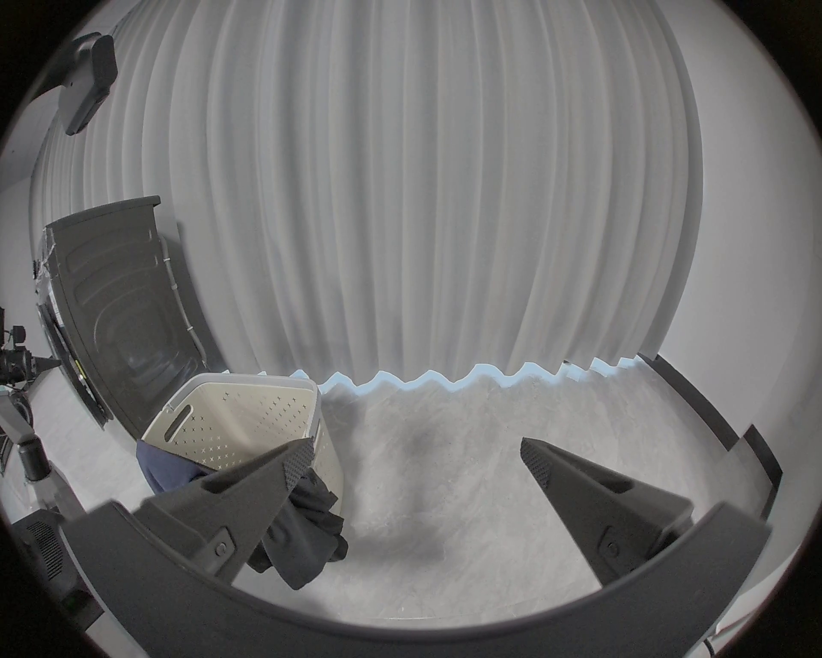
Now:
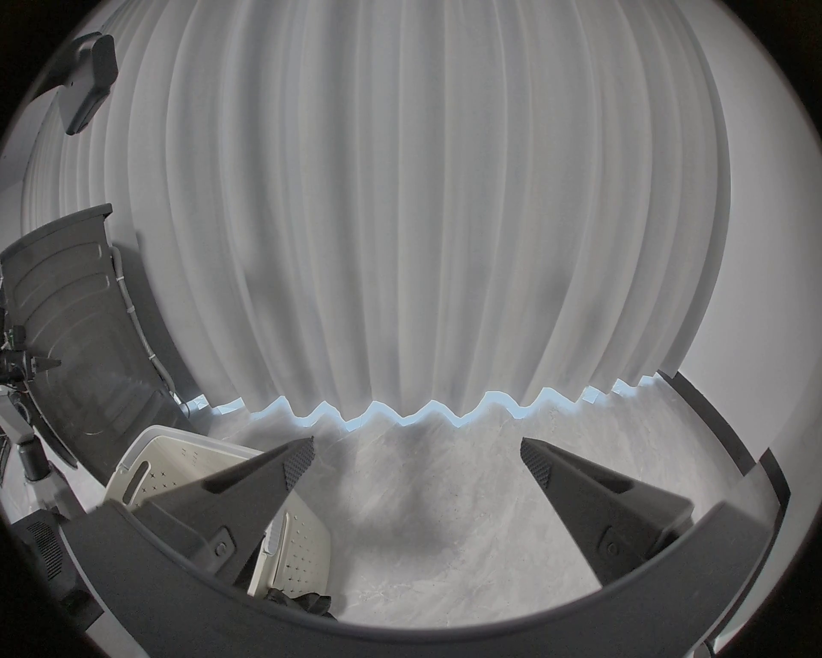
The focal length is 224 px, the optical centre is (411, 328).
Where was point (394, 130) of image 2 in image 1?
[399, 152]
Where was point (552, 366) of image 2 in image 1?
[532, 341]
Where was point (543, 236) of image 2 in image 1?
[514, 231]
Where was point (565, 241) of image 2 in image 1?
[533, 234]
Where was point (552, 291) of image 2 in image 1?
[525, 275]
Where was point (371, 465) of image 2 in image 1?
[378, 421]
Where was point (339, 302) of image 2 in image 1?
[356, 282]
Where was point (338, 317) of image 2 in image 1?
[355, 294]
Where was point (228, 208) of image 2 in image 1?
[265, 207]
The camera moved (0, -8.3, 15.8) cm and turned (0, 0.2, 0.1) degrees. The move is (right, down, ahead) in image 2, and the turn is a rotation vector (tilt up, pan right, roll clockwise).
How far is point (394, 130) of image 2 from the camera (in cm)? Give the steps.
Same point in image 1: (399, 152)
Lens distortion: too large to triangulate
Estimated depth ≈ 35.9 cm
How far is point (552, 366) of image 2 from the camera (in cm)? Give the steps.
Same point in image 1: (532, 341)
Lens distortion: too large to triangulate
Estimated depth ≈ 67.8 cm
